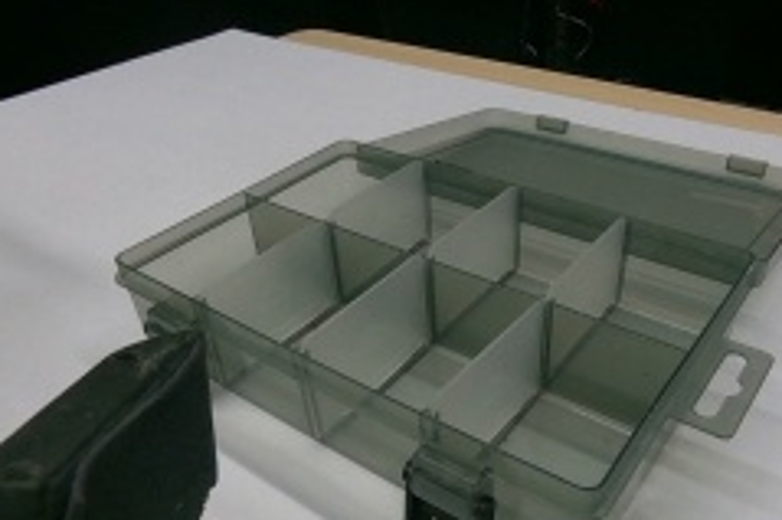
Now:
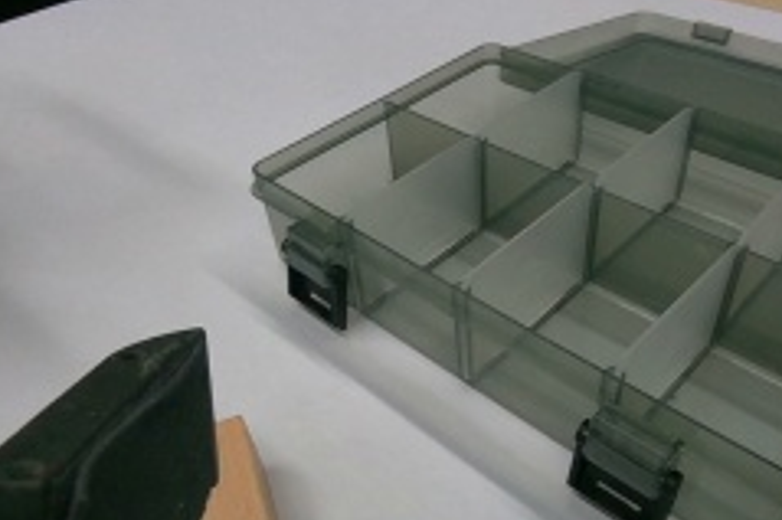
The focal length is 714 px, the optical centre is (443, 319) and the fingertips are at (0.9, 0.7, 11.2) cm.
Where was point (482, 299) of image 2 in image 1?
[320, 360]
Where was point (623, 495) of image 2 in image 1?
out of view
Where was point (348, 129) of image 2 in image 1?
[210, 220]
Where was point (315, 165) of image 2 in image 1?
[179, 253]
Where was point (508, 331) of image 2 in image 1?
[353, 392]
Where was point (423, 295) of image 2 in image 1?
[273, 364]
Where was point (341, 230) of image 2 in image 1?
[196, 309]
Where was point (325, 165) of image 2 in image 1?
[189, 253]
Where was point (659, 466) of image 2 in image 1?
[471, 492]
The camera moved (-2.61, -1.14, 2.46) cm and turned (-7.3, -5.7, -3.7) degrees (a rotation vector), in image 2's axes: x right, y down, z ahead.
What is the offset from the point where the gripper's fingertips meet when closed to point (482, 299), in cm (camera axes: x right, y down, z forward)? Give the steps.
Same point in image 1: (320, 360)
Lens distortion: small
With the camera's turn undone = (320, 360) rotated by (7.3, 5.7, 3.7) degrees = (393, 263)
Parallax in x = 393 - 482 = -89 px
Pixels from centre = 393 - 443 = -50 px
Depth = (focal length * move right - pixels from centre * move ahead) / parallax = (714 * (-2.61) - (-50) * 2.46) / (-89) = (-1863.54 - (-123)) / (-89) = -1740.54 / (-89) = 19.6 cm
Right of the camera = (x - centre x) * depth / focal length = (482 - 443) * 19.6 / 714 = 1.1 cm
Down from the camera = (y - centre y) * depth / focal length = (299 - 319) * 19.6 / 714 = -0.5 cm
From the fingertips = (right, down, depth) - fingertips = (1.1, -0.5, 19.6) - (0.9, 0.7, 11.2) = (0.2, -1.2, 8.4) cm
Would the fingertips close on that exact spot? no
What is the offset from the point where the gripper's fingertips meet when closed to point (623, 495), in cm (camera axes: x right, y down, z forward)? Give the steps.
Same point in image 1: out of view, so can't triangulate
Depth ~ 17.7 cm
Right of the camera = (x - centre x) * depth / focal length = (623 - 443) * 17.7 / 714 = 4.5 cm
Down from the camera = (y - centre y) * depth / focal length = (495 - 319) * 17.7 / 714 = 4.4 cm
From the fingertips = (right, down, depth) - fingertips = (4.5, 4.4, 17.7) - (0.9, 0.7, 11.2) = (3.6, 3.7, 6.5) cm
Would the fingertips close on that exact spot? no
